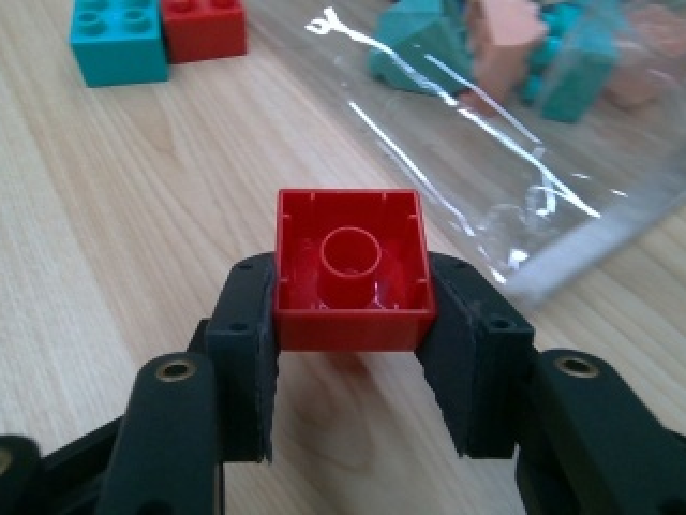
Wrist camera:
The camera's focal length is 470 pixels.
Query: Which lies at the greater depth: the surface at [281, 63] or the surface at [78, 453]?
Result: surface at [281, 63]
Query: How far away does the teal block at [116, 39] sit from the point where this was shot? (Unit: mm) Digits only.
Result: 161
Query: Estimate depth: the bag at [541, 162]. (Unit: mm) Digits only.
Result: 177
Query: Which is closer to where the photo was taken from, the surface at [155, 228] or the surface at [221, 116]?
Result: surface at [155, 228]
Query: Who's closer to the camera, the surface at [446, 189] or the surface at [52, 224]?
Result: surface at [52, 224]
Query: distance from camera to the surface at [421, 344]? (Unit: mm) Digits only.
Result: 94
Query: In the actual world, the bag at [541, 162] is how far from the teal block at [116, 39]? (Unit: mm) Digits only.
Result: 161
